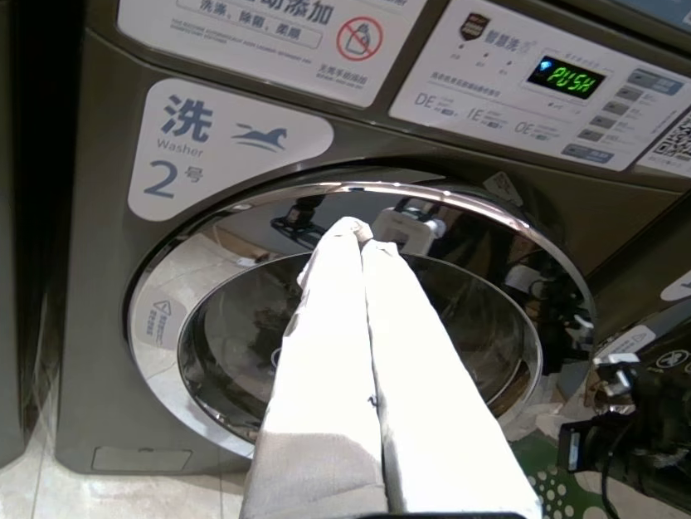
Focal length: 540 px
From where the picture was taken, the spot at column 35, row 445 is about 100.6 centimeters away.
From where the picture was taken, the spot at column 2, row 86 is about 43.0 centimeters away.
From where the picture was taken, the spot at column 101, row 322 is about 63.6 centimeters away.
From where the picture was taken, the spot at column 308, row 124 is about 46.3 centimeters away.
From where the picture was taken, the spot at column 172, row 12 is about 38.0 centimeters away.
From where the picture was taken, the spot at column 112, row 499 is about 100.2 centimeters away.
